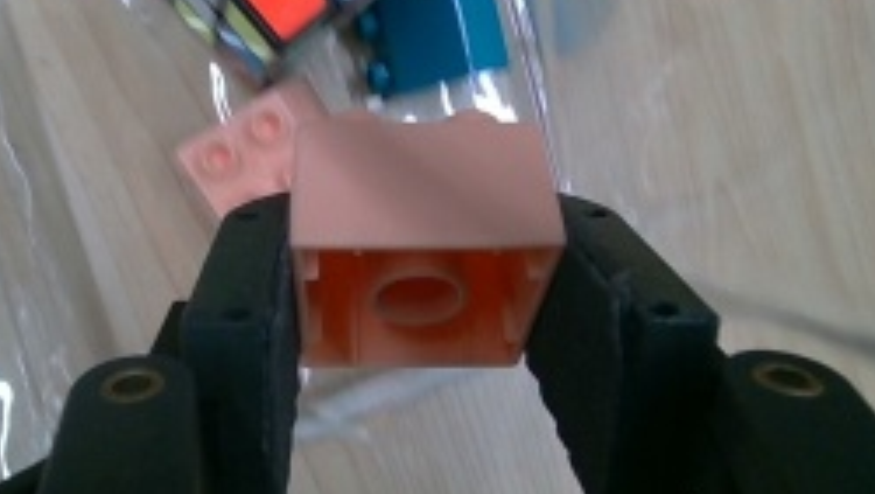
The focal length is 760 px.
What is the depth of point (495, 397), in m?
0.25
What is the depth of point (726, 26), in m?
0.27
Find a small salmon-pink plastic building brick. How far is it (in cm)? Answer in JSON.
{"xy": [428, 229], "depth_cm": 8.5}
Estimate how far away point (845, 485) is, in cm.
5.5
